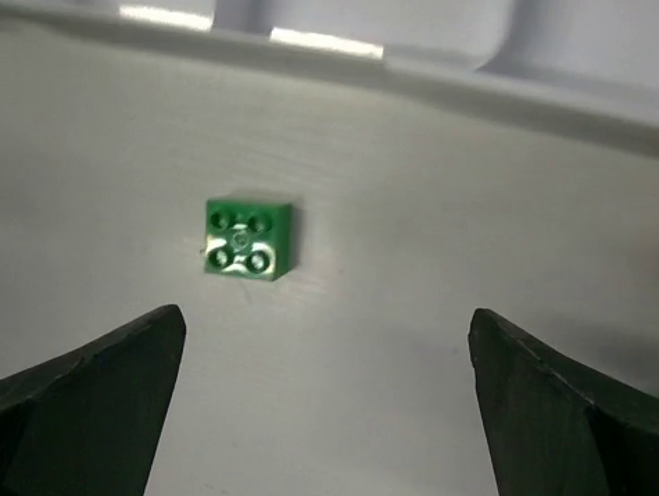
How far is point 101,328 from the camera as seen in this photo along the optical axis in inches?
10.65

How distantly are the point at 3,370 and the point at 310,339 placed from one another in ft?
0.555

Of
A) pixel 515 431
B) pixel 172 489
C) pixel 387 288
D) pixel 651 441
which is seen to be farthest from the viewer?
pixel 172 489

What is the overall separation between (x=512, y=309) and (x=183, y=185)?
154 millimetres

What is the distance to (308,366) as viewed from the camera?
9.84 inches

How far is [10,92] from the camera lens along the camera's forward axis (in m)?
0.260

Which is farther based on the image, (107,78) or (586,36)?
(107,78)

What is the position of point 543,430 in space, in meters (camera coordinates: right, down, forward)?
(0.038, 0.032, 0.094)

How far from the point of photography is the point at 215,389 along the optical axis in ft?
0.861

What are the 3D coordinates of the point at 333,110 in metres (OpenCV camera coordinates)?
(0.002, -0.057, 0.228)

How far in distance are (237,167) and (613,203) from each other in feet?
0.513

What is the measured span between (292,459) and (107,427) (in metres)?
0.169

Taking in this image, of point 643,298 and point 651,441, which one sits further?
point 643,298

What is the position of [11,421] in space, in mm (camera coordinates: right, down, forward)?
(-45, 25, 77)

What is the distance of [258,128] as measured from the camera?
237 millimetres

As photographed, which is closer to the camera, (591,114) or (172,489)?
(591,114)

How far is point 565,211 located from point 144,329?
167 millimetres

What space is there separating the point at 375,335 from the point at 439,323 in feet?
0.094

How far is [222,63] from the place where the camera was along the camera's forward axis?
235 mm

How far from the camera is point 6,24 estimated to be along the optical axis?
254 millimetres

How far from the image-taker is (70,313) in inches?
10.75

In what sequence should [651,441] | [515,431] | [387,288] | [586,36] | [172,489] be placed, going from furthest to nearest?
[172,489]
[387,288]
[586,36]
[515,431]
[651,441]

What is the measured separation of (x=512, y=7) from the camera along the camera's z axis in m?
0.205
